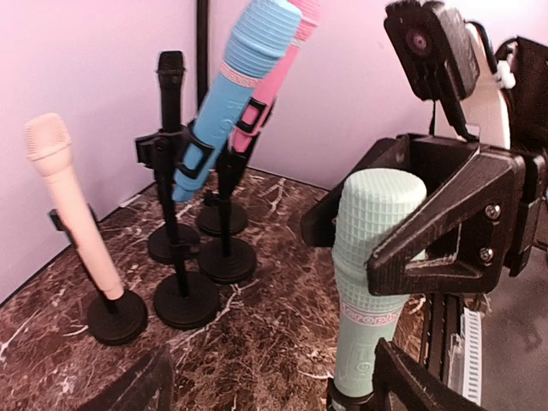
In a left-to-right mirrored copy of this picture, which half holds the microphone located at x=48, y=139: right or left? Right.
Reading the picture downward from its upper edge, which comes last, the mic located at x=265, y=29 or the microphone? The microphone.
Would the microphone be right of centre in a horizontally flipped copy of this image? Yes.
